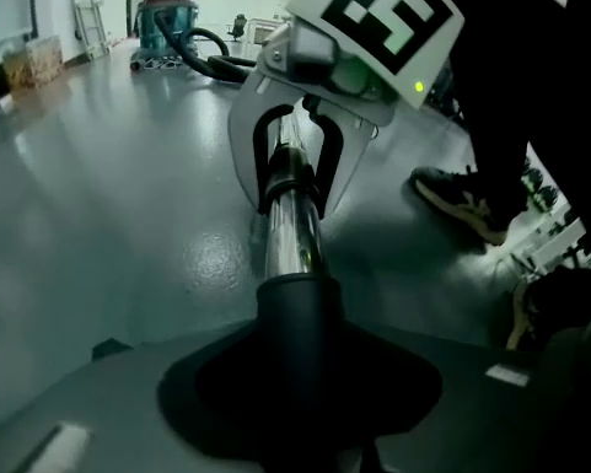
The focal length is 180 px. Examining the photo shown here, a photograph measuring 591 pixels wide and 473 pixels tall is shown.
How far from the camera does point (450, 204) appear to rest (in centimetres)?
34.9

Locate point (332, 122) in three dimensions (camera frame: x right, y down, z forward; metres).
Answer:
(0.030, -0.093, 0.133)

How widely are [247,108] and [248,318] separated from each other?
0.598 feet

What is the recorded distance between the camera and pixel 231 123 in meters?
0.125

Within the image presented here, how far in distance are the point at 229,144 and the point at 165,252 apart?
236 millimetres

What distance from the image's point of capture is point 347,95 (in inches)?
4.34

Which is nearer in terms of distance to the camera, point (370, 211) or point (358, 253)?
point (358, 253)

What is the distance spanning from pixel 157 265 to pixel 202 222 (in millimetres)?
72

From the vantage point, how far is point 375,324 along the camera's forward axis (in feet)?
0.637

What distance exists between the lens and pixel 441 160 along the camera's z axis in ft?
2.069

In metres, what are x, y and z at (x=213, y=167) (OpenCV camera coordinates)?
(-0.133, -0.110, 0.272)

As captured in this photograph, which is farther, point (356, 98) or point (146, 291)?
point (146, 291)

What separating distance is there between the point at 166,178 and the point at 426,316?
1.393 ft

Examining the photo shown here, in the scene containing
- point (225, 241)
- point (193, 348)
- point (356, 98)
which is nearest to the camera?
point (356, 98)

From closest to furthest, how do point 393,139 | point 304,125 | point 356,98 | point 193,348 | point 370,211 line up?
point 356,98
point 193,348
point 370,211
point 304,125
point 393,139

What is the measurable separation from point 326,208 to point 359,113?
3.47 inches

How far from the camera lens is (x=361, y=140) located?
139 millimetres

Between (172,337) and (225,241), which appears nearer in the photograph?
(172,337)

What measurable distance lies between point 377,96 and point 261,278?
0.646 ft

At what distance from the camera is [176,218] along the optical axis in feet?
0.684

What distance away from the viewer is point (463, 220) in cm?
36.0

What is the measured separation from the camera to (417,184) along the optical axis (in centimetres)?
38.1

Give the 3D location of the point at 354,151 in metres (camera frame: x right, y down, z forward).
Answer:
(0.050, -0.072, 0.144)
